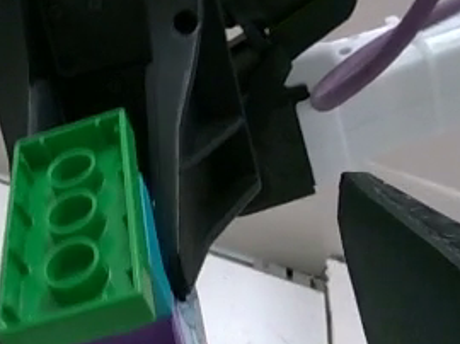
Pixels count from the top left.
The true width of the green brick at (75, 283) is 3 centimetres.
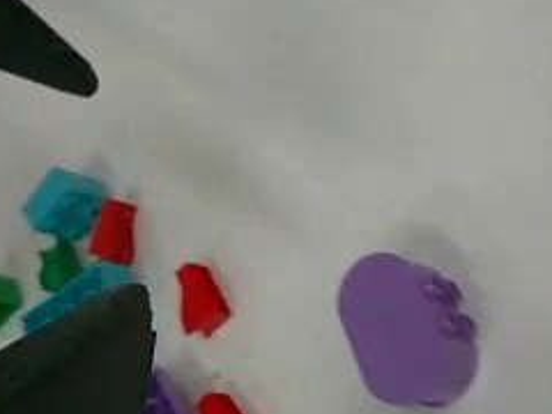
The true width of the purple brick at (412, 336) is 5 centimetres.
